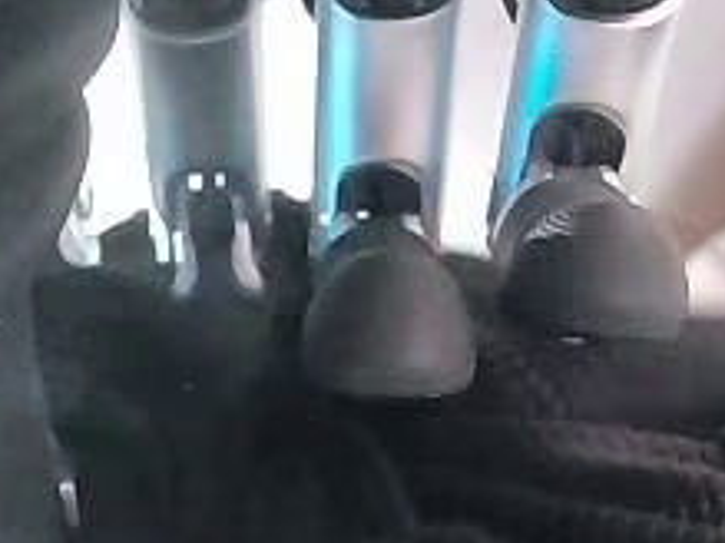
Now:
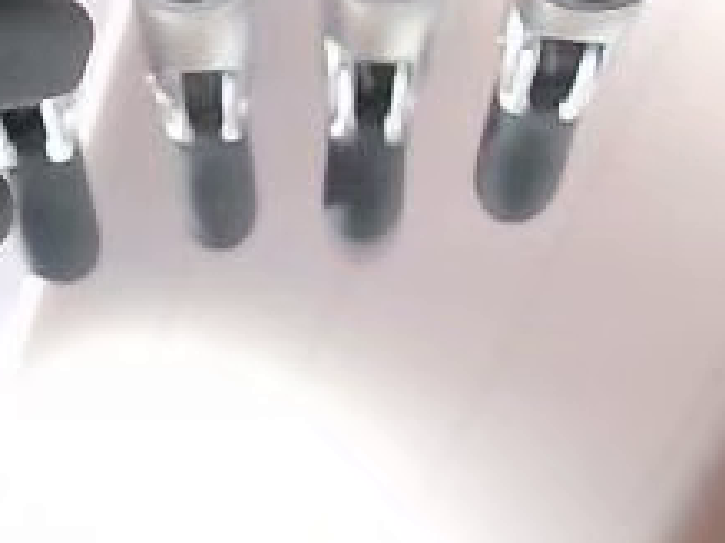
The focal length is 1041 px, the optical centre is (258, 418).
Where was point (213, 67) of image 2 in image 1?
moved
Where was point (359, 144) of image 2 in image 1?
moved
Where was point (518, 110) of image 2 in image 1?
moved
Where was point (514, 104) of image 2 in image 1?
moved
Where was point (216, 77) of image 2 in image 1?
moved
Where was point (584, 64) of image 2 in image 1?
moved
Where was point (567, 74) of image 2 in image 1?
on the gripper
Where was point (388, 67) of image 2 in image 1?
moved
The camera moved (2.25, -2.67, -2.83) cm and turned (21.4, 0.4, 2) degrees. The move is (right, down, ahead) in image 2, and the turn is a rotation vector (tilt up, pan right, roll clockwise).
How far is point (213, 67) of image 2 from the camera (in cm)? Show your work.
Match in image 1: it moved, so can't triangulate
Depth ≈ 15.9 cm
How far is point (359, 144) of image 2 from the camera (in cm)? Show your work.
Match in image 1: it moved, so can't triangulate
Depth ≈ 17.4 cm
